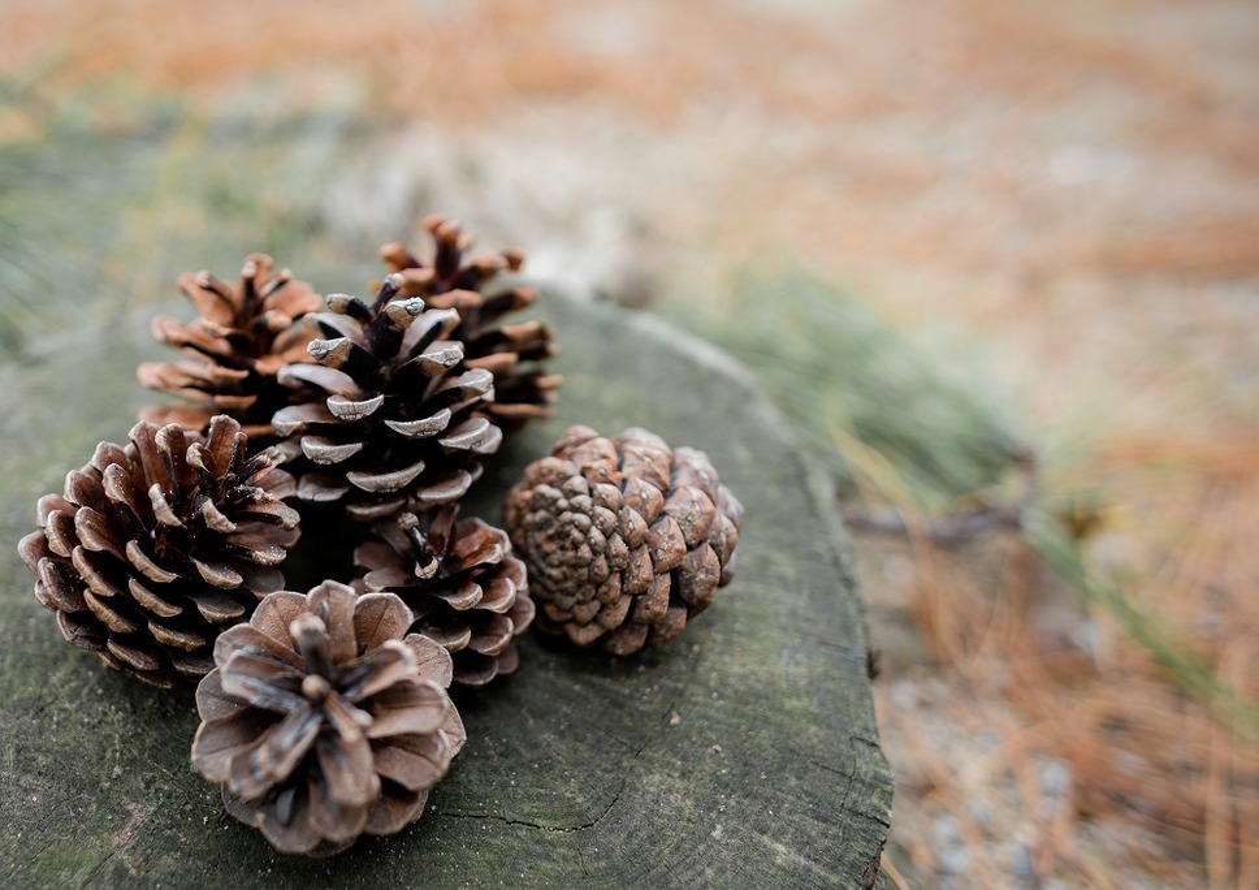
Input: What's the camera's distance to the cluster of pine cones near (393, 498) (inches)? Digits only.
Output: 9.3
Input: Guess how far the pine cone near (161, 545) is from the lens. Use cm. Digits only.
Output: 22.0
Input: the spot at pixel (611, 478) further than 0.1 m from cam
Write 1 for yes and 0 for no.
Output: 1
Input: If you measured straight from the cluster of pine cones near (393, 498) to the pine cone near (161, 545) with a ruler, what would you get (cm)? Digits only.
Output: 4.7
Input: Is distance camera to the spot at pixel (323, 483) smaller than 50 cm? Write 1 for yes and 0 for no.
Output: 1
